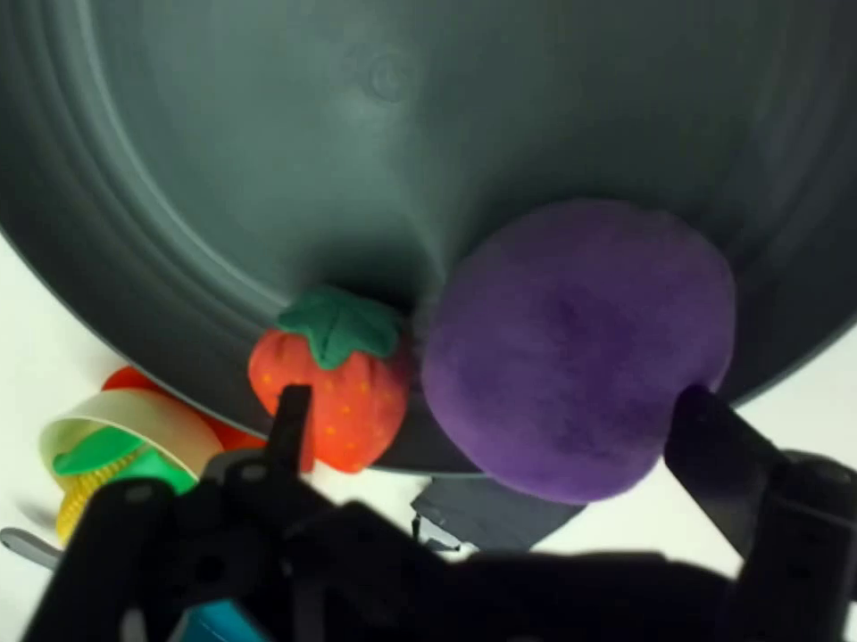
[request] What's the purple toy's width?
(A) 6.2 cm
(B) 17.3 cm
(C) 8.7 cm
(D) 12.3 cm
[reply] A
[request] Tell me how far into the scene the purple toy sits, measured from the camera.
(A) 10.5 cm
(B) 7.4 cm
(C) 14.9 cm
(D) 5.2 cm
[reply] C
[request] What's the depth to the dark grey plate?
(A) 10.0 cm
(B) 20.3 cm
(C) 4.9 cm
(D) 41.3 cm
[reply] B
